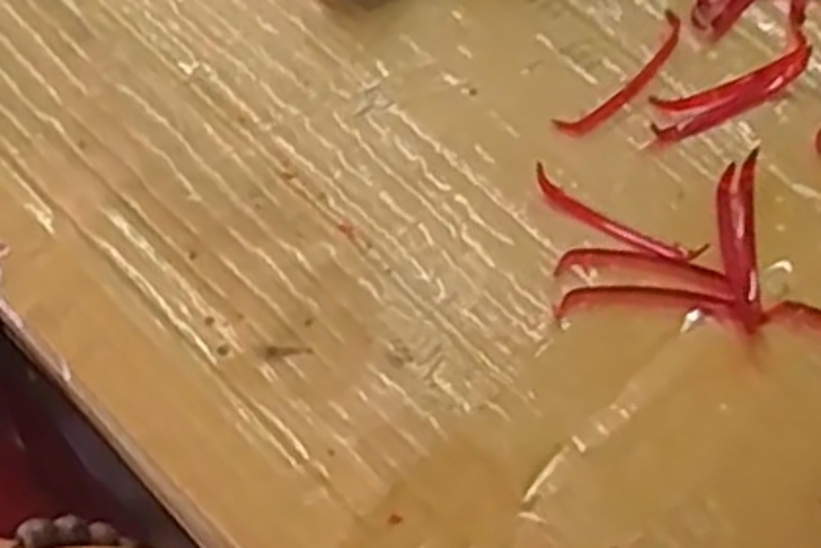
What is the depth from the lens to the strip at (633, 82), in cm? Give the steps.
Opposite edges: (565, 134), (682, 23)
True size parallel to the image plane ≈ 4.1 cm
Apparent size = √((682 - 565)² + (134 - 23)²) = 161 px
Focal length ≈ 1120 px
Depth = focal length × true size / apparent size = 1120 × 4.1 / 161 = 28.5 cm
